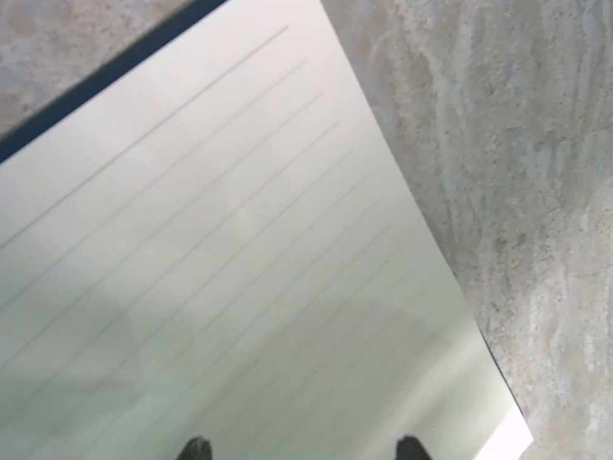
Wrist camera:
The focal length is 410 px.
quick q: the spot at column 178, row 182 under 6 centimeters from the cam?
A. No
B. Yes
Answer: A.
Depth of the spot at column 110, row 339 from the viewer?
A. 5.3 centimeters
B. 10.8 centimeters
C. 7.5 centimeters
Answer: B.
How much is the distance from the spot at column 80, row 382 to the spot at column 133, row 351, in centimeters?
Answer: 1.4 centimeters.
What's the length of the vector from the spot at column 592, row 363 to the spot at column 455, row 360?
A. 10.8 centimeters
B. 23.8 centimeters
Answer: A.
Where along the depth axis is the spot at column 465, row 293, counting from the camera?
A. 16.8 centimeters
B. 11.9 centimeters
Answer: A.
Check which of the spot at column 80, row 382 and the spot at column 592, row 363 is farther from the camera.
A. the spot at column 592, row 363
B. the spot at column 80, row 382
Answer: A.
